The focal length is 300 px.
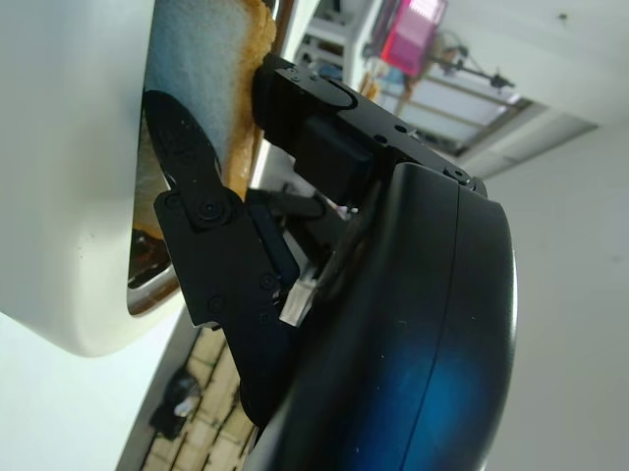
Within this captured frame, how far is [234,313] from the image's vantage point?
7.2 centimetres

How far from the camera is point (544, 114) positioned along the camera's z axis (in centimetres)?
314.2

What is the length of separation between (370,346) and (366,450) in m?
0.017

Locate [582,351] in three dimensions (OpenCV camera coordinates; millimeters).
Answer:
(2191, 955, 2298)

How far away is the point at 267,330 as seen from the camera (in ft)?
0.231

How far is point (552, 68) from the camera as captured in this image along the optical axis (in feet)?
8.786

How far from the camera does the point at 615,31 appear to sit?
6.959 feet

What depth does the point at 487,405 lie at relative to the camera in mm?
55

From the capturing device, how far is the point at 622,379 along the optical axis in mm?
2000

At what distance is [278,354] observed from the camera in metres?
0.069

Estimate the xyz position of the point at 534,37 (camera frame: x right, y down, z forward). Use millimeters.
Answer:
(1989, -1697, 2529)

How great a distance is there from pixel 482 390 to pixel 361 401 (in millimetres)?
24

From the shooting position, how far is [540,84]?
288.7 centimetres

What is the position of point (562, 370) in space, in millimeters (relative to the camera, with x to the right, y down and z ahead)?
(2087, 1132, 2365)

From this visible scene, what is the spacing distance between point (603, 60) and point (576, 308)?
209.5 centimetres
